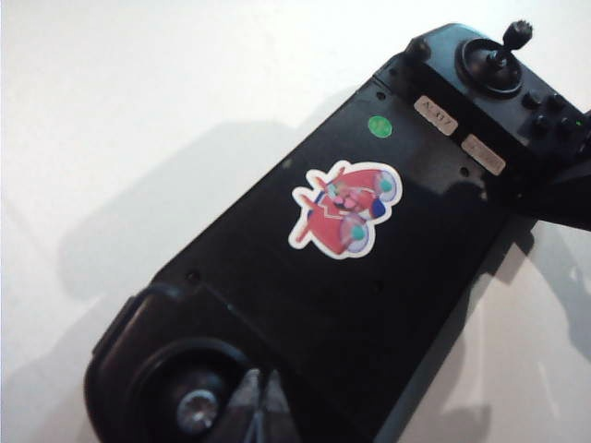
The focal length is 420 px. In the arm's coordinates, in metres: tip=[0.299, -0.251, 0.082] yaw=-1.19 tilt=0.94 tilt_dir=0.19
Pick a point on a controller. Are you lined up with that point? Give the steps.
Controller: pixel (292, 327)
Going straight down, the gripper lands at: (234, 394)
Gap right in the picture ≈ 0.012 m
Gap up in the picture ≈ 0.018 m
Picture right, in the arm's axes = (cos(yaw), sin(yaw)) = (cos(-1.19), sin(-1.19)) = (0.372, -0.928)
Picture up, in the arm's axes = (-sin(yaw), cos(yaw)) = (0.928, 0.372)
Move = gap right × picture right + gap up × picture up = 0.012 × (0.372, -0.928) + 0.018 × (0.928, 0.372) = (0.021, -0.004) m
Goal = tip + move = (0.299, -0.251) + (0.021, -0.004) = (0.320, -0.255) m
Distance to move = √(0.021² + (-0.004)²) = 0.021 m
Lined up (within 0.02 m)? 0.021 ≥ 0.02, so no
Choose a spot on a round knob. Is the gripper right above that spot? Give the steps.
Round knob: pixel (518, 34)
Going straight down, the gripper lands at: (234, 394)
Gap right in the picture ≈ 0.094 m
Gap up in the picture ≈ 0.133 m
Picture right, in the arm's axes = (cos(yaw), sin(yaw)) = (cos(-1.19), sin(-1.19)) = (0.372, -0.928)
Picture up, in the arm's axes = (-sin(yaw), cos(yaw)) = (0.928, 0.372)
Move = gap right × picture right + gap up × picture up = 0.094 × (0.372, -0.928) + 0.133 × (0.928, 0.372) = (0.158, -0.038) m
Goal = tip + move = (0.299, -0.251) + (0.158, -0.038) = (0.457, -0.289) m
Distance to move = √(0.158² + (-0.038)²) = 0.163 m
Lined up (within 0.02 m)? 0.163 ≥ 0.02, so no
